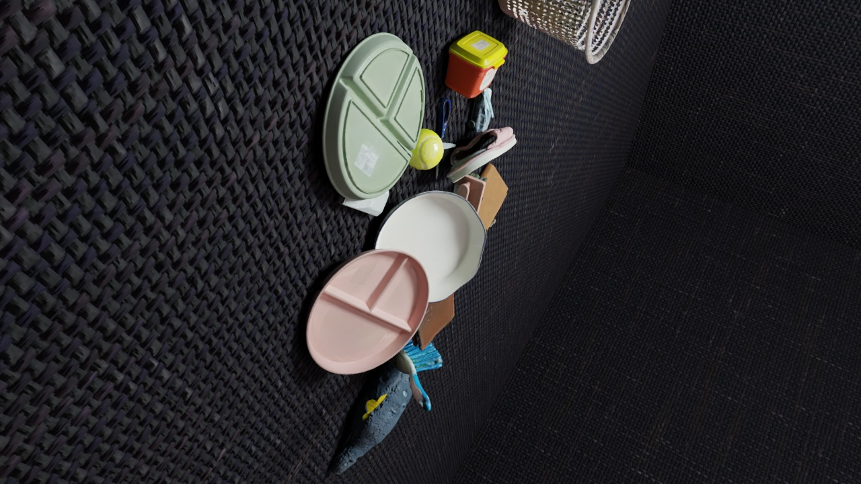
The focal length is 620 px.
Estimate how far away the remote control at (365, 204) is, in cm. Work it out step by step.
Edge pixels: (342, 204), (388, 196)
Actual size across the view ~ 7.0 cm
Size in pixels = sqrt((388 - 342)**2 + (204 - 196)**2) = 47 px
Distance = focal length * actual size / size in pixels = 620 * 7.0 / 47 = 92.3 cm
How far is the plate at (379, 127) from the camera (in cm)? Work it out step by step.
Edge pixels: (388, 33), (355, 200)
Actual size across the view ~ 23.2 cm
Size in pixels = sqrt((388 - 355)**2 + (200 - 33)**2) = 170 px
Distance = focal length * actual size / size in pixels = 620 * 23.2 / 170 = 84.6 cm
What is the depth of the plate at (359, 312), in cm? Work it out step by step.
Edge pixels: (366, 251), (366, 371)
Actual size across the view ~ 19.3 cm
Size in pixels = 371 - 251 = 120 px
Distance = focal length * actual size / size in pixels = 620 * 19.3 / 120 = 99.7 cm
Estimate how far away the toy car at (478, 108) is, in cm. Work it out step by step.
Edge pixels: (489, 87), (475, 134)
Actual size across the view ~ 9.5 cm
Size in pixels = sqrt((489 - 475)**2 + (134 - 87)**2) = 49 px
Distance = focal length * actual size / size in pixels = 620 * 9.5 / 49 = 120.2 cm
